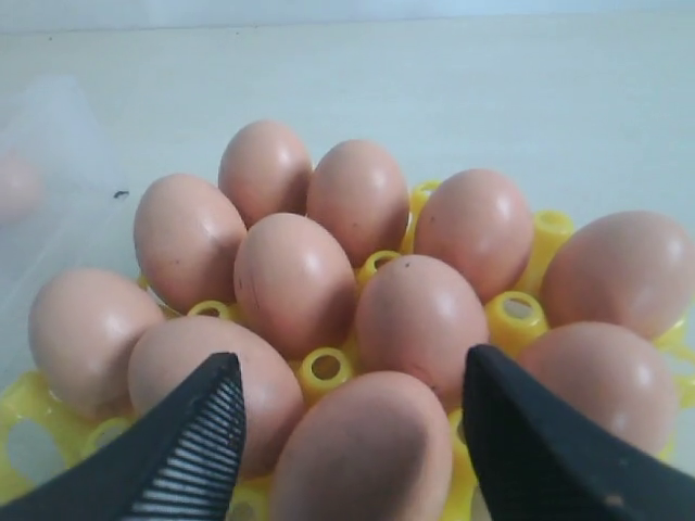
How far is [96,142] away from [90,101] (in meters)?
0.116

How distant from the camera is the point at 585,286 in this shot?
17.0cm

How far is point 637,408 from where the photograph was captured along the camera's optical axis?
13.2 centimetres

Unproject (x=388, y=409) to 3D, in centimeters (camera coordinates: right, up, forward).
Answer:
(1.1, -4.3, 13.5)

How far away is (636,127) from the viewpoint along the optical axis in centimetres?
32.1

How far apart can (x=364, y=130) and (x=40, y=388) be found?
0.233 metres

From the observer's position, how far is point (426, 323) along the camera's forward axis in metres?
0.155

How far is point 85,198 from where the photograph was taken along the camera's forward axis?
0.298 metres

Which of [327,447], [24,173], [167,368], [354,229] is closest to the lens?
[327,447]

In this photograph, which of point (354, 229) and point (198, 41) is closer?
point (354, 229)

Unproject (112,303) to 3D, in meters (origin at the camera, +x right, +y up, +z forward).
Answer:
(-0.075, -0.020, 0.173)

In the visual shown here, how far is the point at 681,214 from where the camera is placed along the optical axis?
0.271 meters

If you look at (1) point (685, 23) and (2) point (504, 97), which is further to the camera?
(1) point (685, 23)

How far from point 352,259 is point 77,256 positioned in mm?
166

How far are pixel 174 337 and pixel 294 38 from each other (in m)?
0.338

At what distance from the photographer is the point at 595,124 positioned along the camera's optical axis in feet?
1.072

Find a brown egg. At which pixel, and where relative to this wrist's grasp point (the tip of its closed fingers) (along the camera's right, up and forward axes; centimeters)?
(365, 462), offset (0.3, -1.9, 0.6)

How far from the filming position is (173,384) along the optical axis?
0.148 meters
